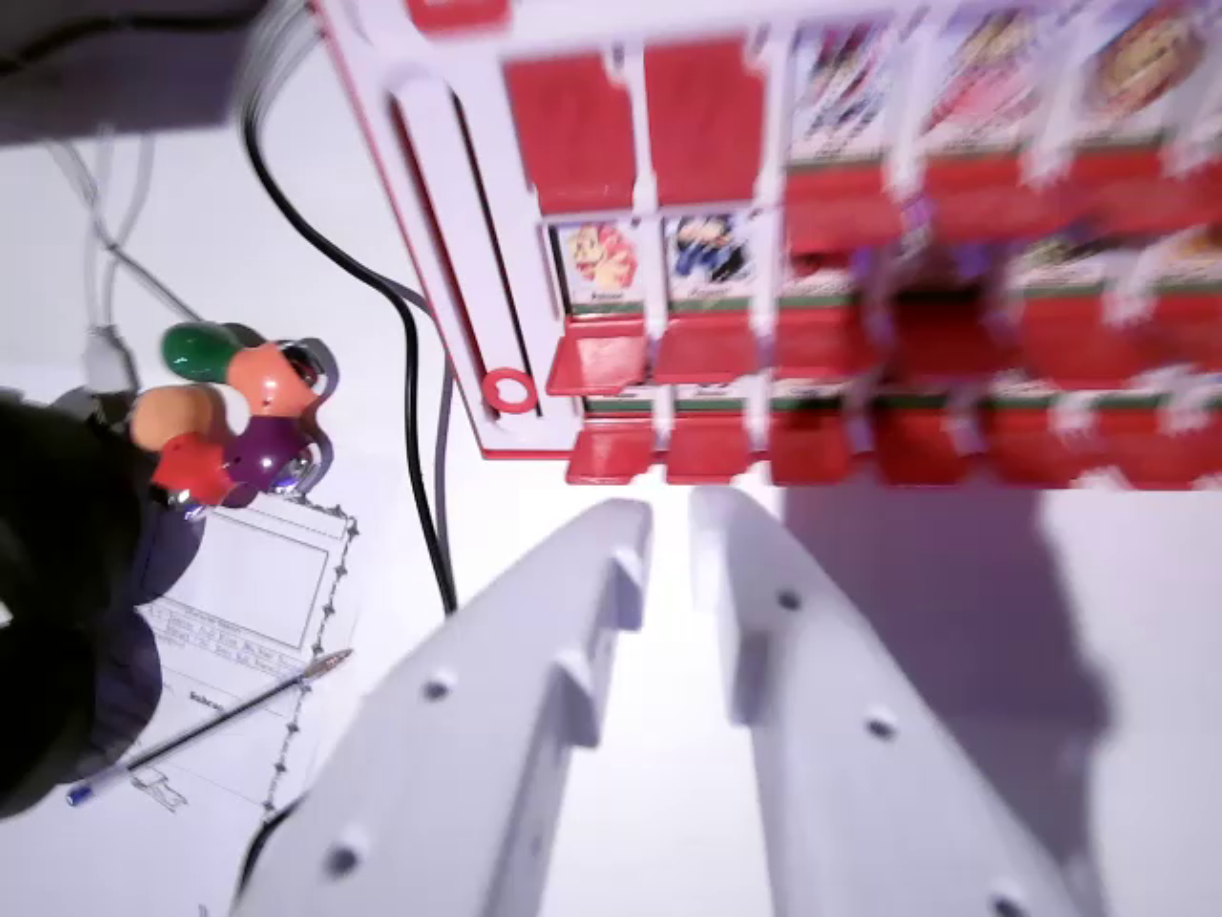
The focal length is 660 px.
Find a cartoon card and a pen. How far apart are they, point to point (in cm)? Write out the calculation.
Cartoon card: at (596, 253), depth ≈ 19.1 cm
Pen: at (325, 663), depth ≈ 26.4 cm
Gap in the image plane ≈ 18.1 cm
Depth gap = 26.4 − 19.1 = 7.3 cm
Straight-line distance = √(gap in the image plane² + depth gap²) = √(18.1² + 7.3²) = 19.5 cm
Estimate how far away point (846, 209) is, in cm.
15.7
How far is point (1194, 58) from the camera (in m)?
0.136
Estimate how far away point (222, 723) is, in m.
0.269
